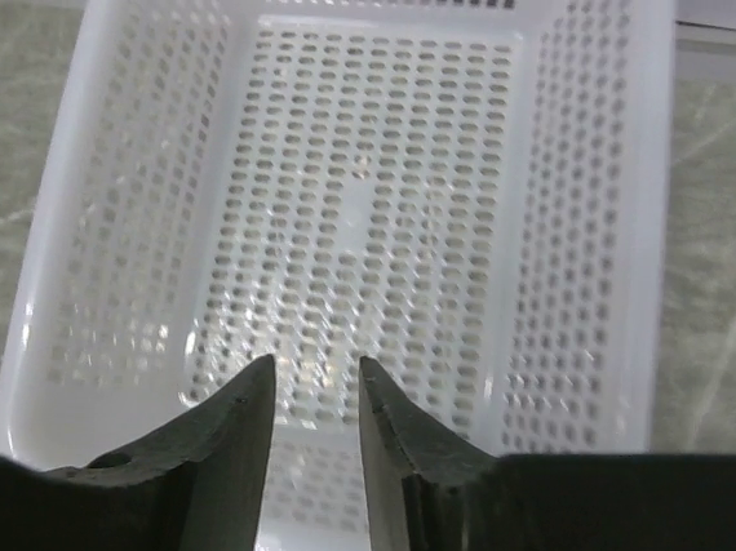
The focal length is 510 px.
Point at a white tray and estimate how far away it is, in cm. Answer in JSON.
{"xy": [421, 186], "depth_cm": 32.1}
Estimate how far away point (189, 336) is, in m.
0.324
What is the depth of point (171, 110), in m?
0.294
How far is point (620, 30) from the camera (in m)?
0.231
